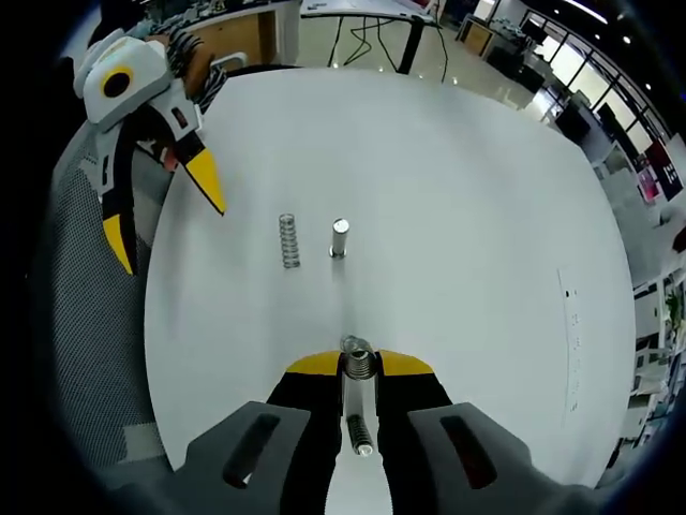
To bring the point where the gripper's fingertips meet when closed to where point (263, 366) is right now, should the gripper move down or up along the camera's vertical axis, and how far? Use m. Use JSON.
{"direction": "down", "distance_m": 0.038}

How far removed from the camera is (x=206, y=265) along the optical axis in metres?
0.198

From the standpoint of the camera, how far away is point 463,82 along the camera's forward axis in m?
1.581

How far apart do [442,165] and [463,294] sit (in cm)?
17.4

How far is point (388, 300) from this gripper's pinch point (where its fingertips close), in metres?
0.089

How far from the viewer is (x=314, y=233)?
22.3cm

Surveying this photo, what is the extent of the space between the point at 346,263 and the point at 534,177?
15.74 inches

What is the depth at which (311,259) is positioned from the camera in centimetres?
21.3

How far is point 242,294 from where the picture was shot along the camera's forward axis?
194 mm

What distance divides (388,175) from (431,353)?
0.203m

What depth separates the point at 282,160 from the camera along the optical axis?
251 mm

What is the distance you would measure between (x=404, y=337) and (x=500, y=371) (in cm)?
13.0

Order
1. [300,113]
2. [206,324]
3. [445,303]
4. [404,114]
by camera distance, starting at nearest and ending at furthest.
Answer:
[206,324] → [445,303] → [300,113] → [404,114]

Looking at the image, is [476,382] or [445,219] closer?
[476,382]

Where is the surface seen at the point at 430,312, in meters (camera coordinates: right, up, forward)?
(0.076, -0.057, 0.207)

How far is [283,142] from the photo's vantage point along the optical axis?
263 millimetres

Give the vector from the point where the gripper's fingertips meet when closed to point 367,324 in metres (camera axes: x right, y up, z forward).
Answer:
(0.009, -0.002, 0.072)

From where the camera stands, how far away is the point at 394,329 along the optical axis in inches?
7.82

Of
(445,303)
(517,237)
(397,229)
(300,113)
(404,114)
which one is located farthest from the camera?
(404,114)

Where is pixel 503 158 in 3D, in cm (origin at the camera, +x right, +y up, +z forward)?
(26.9, 17.0, 31.4)

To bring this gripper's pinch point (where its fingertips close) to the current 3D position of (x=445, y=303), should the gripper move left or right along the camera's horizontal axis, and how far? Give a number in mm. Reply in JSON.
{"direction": "right", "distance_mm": 90}

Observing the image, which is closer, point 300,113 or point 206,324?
point 206,324

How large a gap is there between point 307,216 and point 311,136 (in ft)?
0.406

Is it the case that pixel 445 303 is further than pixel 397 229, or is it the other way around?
pixel 397 229

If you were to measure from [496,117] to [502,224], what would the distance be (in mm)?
320

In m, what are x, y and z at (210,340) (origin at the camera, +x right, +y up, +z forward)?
(-0.134, -0.082, 0.174)

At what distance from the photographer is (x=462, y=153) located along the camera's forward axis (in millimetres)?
296
